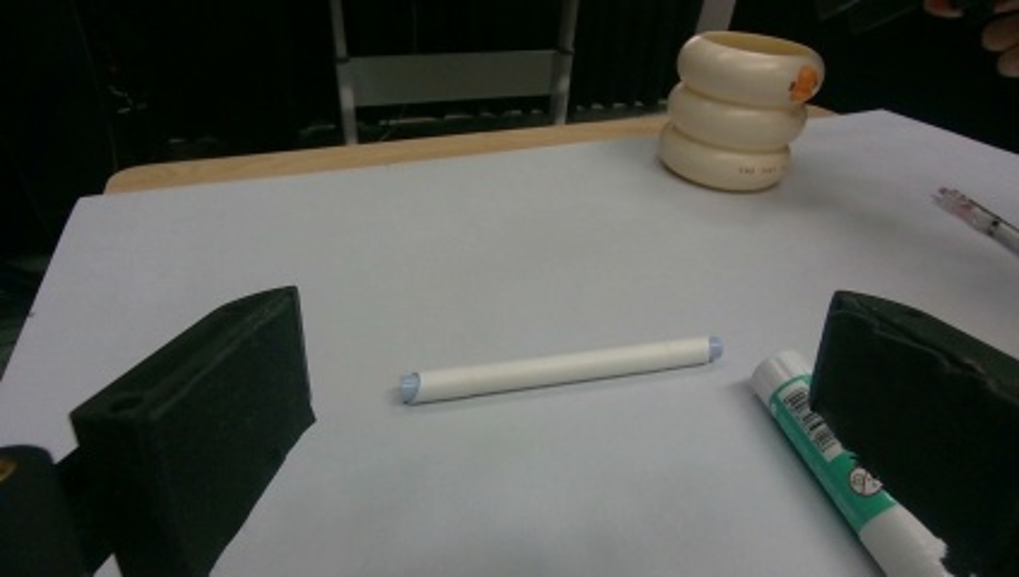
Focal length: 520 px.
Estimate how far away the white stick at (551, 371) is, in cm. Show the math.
Physical size ~ 15.0 cm
Edge pixels: (398, 391), (723, 349)
Size in pixels = sqrt((723 - 398)**2 + (391 - 349)**2) = 328 px
Depth = focal length * physical size / size in pixels = 520 * 15.0 / 328 = 23.8 cm
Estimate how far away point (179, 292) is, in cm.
26.7
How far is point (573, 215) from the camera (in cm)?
36.0
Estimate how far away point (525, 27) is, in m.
1.879
